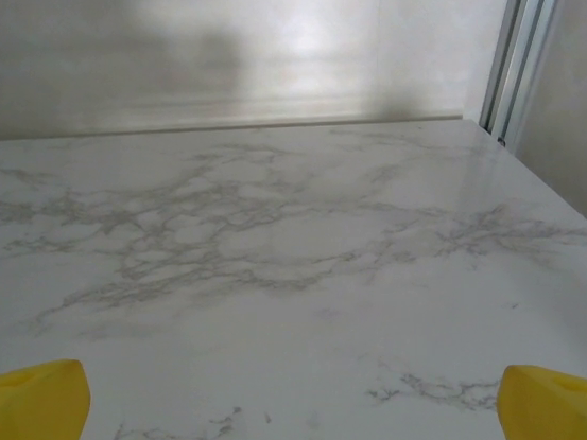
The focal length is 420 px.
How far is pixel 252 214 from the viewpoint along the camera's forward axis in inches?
13.22

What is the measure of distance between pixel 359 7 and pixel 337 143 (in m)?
0.141

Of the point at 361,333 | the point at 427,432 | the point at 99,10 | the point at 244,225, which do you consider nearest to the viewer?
the point at 427,432

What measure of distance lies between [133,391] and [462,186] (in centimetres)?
30.5

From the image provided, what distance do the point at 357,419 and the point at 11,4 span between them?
471mm

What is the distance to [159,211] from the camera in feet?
1.119

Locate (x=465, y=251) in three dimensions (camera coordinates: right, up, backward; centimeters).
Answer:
(12.2, -2.3, -29.5)

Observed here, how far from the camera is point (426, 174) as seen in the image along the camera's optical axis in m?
0.388

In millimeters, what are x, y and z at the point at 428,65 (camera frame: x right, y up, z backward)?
(153, 176, -475)

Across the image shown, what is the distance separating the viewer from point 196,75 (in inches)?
17.86

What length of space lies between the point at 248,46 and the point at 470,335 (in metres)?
0.356

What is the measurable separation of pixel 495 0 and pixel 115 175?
1.411 ft

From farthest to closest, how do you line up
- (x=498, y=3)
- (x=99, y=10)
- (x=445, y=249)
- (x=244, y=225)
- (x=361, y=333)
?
1. (x=498, y=3)
2. (x=99, y=10)
3. (x=244, y=225)
4. (x=445, y=249)
5. (x=361, y=333)

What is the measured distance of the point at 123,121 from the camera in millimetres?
473

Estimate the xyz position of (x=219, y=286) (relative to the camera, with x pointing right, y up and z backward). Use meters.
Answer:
(-0.048, -0.043, -0.268)

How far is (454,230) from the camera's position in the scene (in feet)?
1.036

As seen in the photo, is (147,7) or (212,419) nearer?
(212,419)

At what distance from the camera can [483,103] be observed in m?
0.508

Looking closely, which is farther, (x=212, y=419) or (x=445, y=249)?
(x=445, y=249)

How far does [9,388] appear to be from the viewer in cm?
7.6

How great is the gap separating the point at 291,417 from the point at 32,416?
14.1cm

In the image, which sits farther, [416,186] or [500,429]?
[416,186]

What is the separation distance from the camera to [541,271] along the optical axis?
0.909 feet
